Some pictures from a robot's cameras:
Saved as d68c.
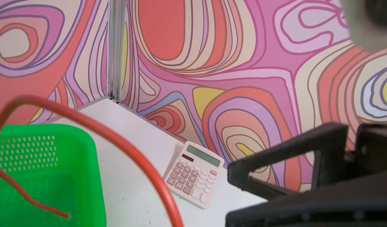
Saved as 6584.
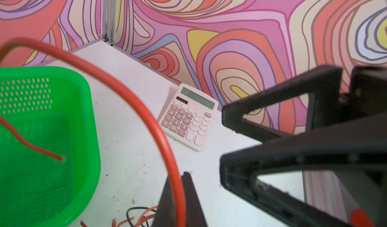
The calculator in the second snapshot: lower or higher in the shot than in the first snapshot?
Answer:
higher
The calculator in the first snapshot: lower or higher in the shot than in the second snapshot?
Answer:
lower
